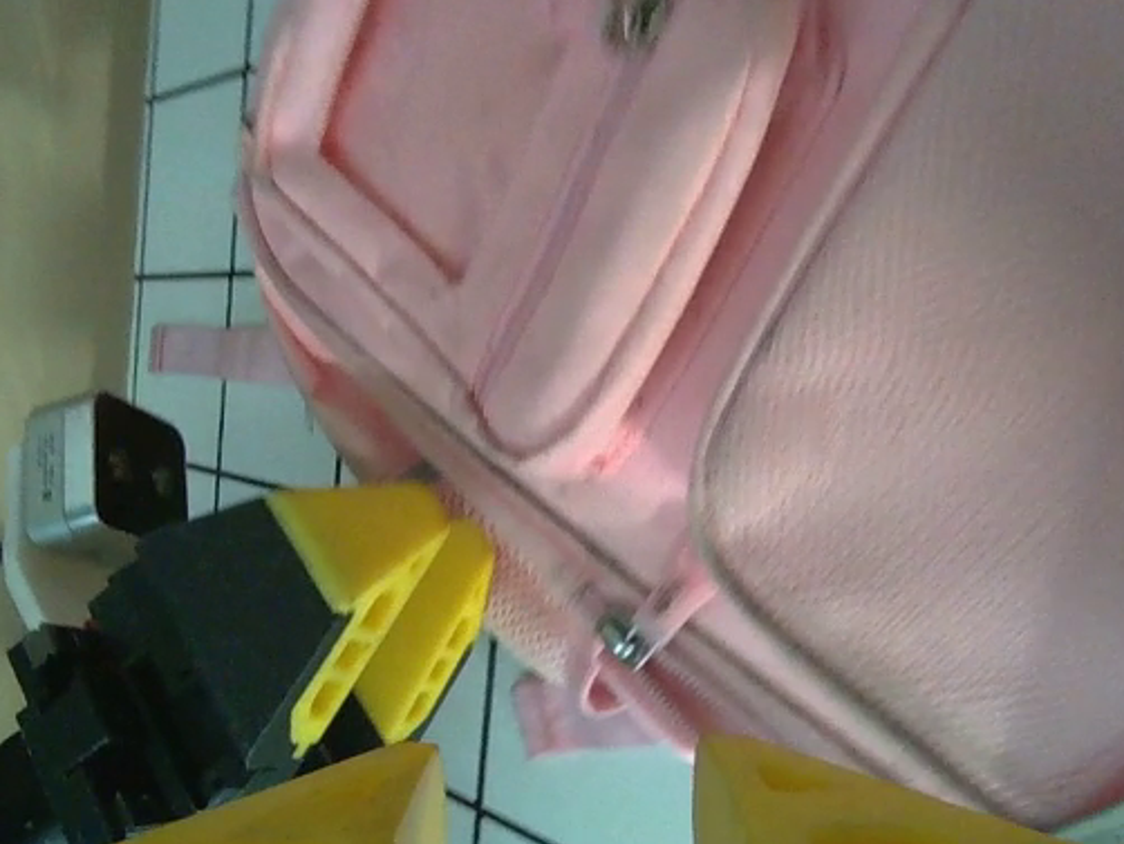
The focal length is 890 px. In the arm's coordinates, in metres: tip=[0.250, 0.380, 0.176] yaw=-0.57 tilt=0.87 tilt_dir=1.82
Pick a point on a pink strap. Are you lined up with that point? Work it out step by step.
Pink strap: pixel (200, 348)
Spot straight below the gripper: (859, 688)
Gap right in the image: about -0.372 m
Gap up in the image: about 0.130 m
Image right, in the arm's axes = (cos(yaw), sin(yaw)) = (cos(-0.57), sin(-0.57)) = (0.842, -0.540)
Image up, in the arm's axes = (-sin(yaw), cos(yaw)) = (0.540, 0.842)
Move = gap right * image right + gap up * image up = -0.372 * (0.842, -0.540) + 0.130 * (0.540, 0.842) = (-0.243, 0.310) m
New position = tip + move = (0.250, 0.380) + (-0.243, 0.310) = (0.007, 0.690) m
Distance to move = sqrt((-0.243)^2 + 0.310^2) = 0.394 m
Lined up (within 0.02 m)? 0.394 >= 0.02, so no
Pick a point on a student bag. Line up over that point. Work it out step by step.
Student bag: pixel (905, 363)
Spot straight below the gripper: (859, 688)
Gap right in the image: about 0.015 m
Gap up in the image: about 0.052 m
Image right, in the arm's axes = (cos(yaw), sin(yaw)) = (cos(-0.57), sin(-0.57)) = (0.842, -0.540)
Image up, in the arm's axes = (-sin(yaw), cos(yaw)) = (0.540, 0.842)
Move = gap right * image right + gap up * image up = 0.015 * (0.842, -0.540) + 0.052 * (0.540, 0.842) = (0.041, 0.036) m
New position = tip + move = (0.250, 0.380) + (0.041, 0.036) = (0.291, 0.416) m
Distance to move = sqrt(0.041^2 + 0.036^2) = 0.055 m
Lined up before the move (within 0.02 m)? 0.055 >= 0.02, so no
